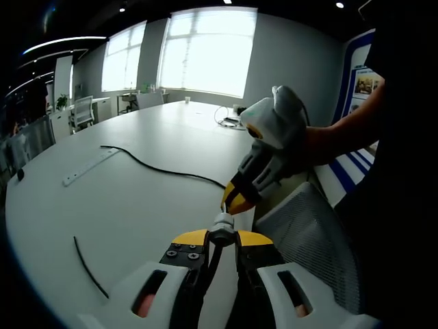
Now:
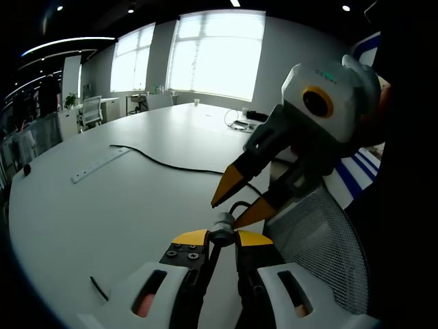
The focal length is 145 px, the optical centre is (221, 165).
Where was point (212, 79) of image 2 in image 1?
[203, 76]
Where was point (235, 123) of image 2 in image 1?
[225, 120]
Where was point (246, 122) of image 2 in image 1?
[237, 119]
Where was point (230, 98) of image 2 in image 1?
[221, 95]
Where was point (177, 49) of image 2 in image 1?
[168, 46]
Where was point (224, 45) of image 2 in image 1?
[215, 42]
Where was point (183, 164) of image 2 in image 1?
[173, 164]
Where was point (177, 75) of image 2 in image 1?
[168, 73]
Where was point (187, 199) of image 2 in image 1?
[177, 198]
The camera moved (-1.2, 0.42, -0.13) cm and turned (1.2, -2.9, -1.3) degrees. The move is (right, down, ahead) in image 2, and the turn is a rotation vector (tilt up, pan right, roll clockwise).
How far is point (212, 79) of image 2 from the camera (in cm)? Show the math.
Match in image 1: (203, 76)
Lens distortion: too large to triangulate
Depth: about 223.6 cm
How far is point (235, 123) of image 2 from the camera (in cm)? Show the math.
Match in image 1: (225, 120)
Lens distortion: small
Without the rotation = (225, 120) rotated by (-1.2, 2.9, 1.3) degrees = (233, 123)
Shift in x = 233 - 235 = -2 px, too small to triangulate
Depth: about 117.2 cm
